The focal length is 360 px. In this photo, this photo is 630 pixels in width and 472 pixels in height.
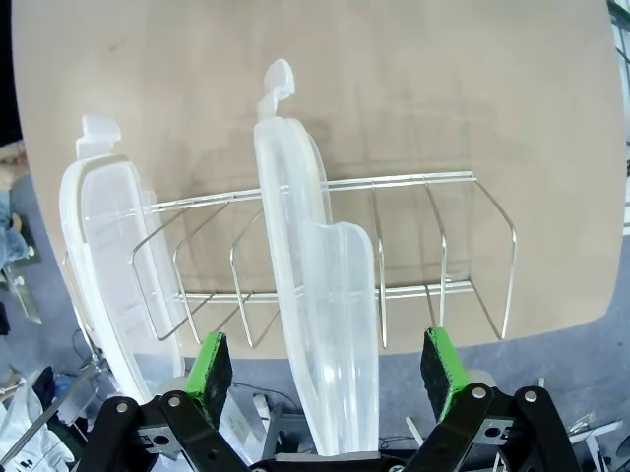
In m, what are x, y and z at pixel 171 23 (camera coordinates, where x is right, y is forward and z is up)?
(-0.118, 0.237, 0.175)

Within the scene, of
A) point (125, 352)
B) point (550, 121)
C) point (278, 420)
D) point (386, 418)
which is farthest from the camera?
point (278, 420)

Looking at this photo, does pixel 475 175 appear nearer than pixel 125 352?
No

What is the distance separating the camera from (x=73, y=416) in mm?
1743

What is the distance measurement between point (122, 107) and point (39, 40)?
0.160 meters

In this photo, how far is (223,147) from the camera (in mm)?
269

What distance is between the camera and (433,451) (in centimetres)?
7.1

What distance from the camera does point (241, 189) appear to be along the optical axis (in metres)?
0.279

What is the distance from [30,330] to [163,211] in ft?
8.209

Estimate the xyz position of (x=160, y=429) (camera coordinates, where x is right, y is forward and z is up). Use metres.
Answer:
(-0.045, 0.085, -0.055)

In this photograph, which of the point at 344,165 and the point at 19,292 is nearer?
the point at 344,165

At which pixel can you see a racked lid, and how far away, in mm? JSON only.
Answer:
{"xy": [295, 215], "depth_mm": 109}

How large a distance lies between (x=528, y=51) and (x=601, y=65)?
71 millimetres

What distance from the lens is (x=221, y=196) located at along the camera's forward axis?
0.926ft

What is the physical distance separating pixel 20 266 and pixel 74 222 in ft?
7.464

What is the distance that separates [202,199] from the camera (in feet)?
0.939

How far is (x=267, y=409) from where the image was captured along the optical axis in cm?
157.7

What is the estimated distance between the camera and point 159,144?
0.276 meters
